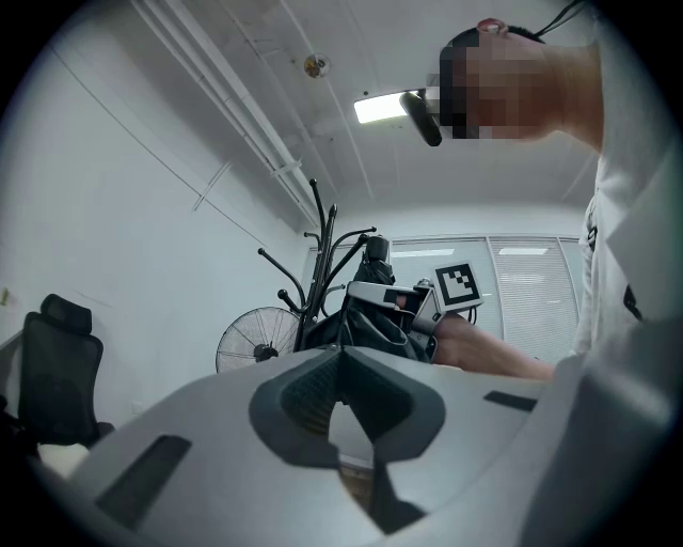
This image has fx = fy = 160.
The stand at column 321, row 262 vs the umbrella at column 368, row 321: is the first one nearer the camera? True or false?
false
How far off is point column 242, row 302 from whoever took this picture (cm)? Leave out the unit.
143.7
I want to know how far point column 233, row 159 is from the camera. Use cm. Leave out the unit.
129.5
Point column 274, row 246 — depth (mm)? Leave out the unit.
1939
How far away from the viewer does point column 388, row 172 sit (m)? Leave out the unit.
2.149
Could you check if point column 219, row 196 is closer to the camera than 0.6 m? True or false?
false
